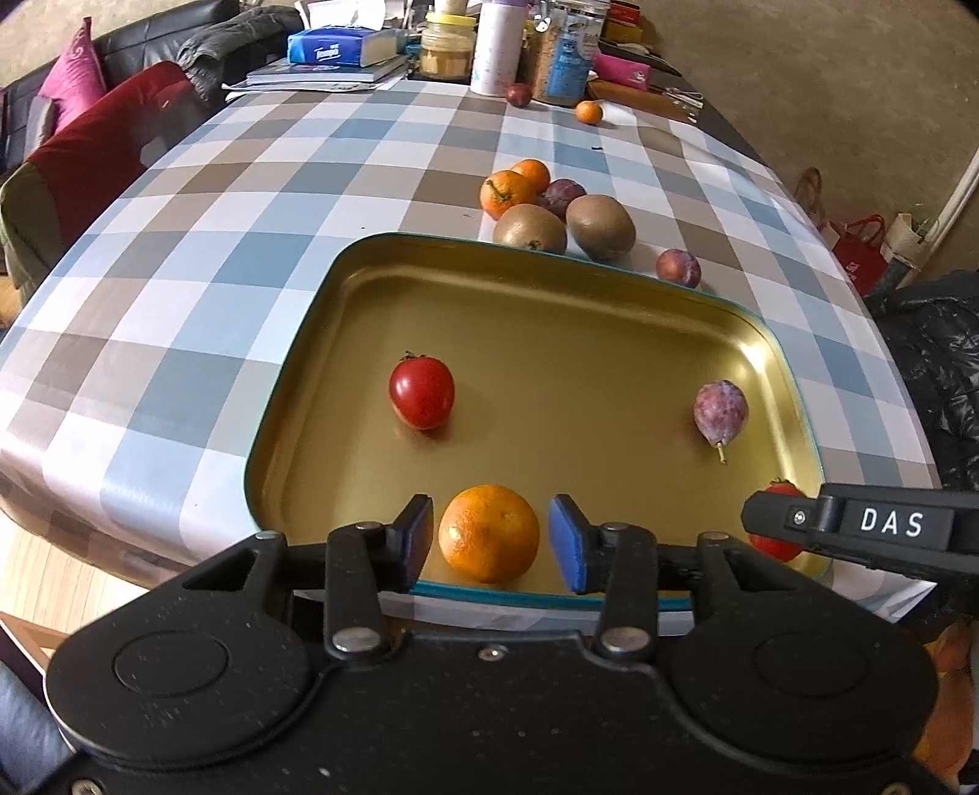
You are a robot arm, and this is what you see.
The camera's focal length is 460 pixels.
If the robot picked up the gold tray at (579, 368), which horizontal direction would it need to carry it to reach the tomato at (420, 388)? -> left
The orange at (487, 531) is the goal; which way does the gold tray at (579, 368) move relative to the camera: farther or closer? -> closer
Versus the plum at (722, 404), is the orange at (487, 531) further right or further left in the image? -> left
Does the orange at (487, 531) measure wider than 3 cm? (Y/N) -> Y
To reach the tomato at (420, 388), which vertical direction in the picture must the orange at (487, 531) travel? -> up
